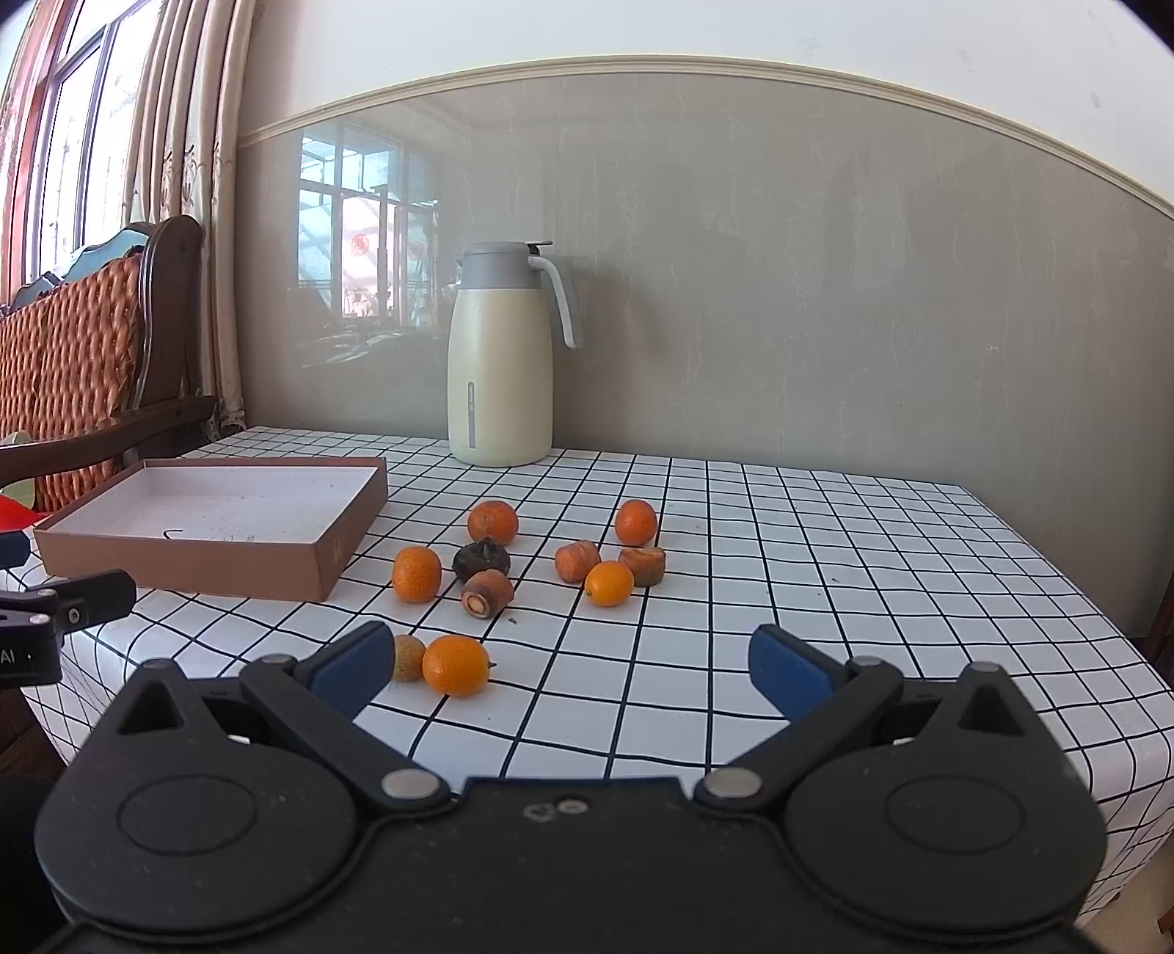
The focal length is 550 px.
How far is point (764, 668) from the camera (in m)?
0.121
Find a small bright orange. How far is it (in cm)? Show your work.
Position in the image: (609, 584)
Endpoints: (592, 600), (626, 566)
Size in pixels = √((626 − 592)² + (600 − 566)²) = 48 px
Physical size ≈ 3.3 cm
Distance = focal length × physical size ÷ size in pixels = 550 × 3.3 ÷ 48 = 37.8 cm
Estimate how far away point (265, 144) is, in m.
0.721
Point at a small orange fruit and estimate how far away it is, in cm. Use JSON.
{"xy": [454, 660], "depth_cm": 27.5}
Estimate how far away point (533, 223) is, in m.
0.692
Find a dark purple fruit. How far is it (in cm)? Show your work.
Position in the image: (486, 555)
Endpoints: (453, 562), (508, 554)
Size in pixels = √((508 − 453)² + (562 − 554)²) = 56 px
Physical size ≈ 4.1 cm
Distance = focal length × physical size ÷ size in pixels = 550 × 4.1 ÷ 56 = 40.3 cm
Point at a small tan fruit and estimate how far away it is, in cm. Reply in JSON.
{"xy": [409, 650], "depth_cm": 29.0}
